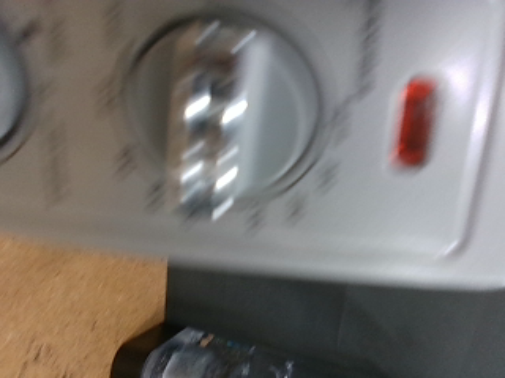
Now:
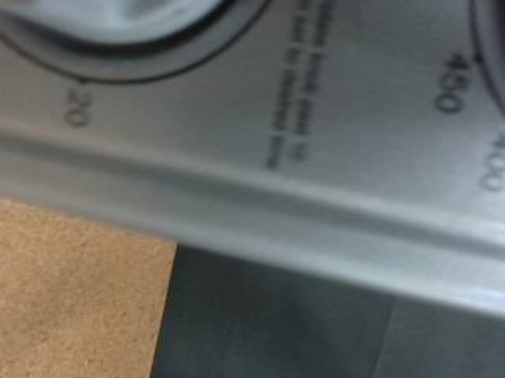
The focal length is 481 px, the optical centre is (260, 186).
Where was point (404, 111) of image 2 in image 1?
[110, 170]
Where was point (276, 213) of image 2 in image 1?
[66, 220]
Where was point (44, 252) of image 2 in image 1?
hidden
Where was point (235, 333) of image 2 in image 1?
hidden
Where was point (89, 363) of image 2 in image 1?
[103, 287]
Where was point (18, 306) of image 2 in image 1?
[29, 251]
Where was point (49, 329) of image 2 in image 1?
[61, 266]
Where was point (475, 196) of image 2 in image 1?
[151, 206]
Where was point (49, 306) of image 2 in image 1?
[57, 248]
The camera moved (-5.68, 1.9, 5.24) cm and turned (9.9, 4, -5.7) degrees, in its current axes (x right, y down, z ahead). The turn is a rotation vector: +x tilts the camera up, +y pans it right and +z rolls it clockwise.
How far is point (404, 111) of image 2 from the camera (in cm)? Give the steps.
Same point in image 1: (110, 170)
Lens distortion: small
With the camera's turn undone = (110, 170) rotated by (-9.9, -4, 5.7) degrees = (69, 237)
Shift in x = 69 − 404 = -335 px
Pixels from centre = 69 − 260 = -191 px
Depth = (focal length × move right − pixels from centre × move ahead) ÷ shift = (481 × (-5.68) − (-191) × 5.24) ÷ (-335) = (-2732.08 − (-1000.84)) ÷ (-335) = -1731.24 ÷ (-335) = 5.2 cm
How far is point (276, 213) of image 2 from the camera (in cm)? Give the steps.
Same point in image 1: (66, 220)
Lens distortion: small
With the camera's turn undone = (66, 220) rotated by (-9.9, -4, 5.7) degrees = (13, 285)
Shift in x = 13 − 276 = -263 px
Pixels from centre = 13 − 260 = -247 px
Depth = (focal length × move right − pixels from centre × move ahead) ÷ shift = (481 × (-5.68) − (-247) × 5.24) ÷ (-263) = (-2732.08 − (-1294.28)) ÷ (-263) = -1437.8 ÷ (-263) = 5.5 cm
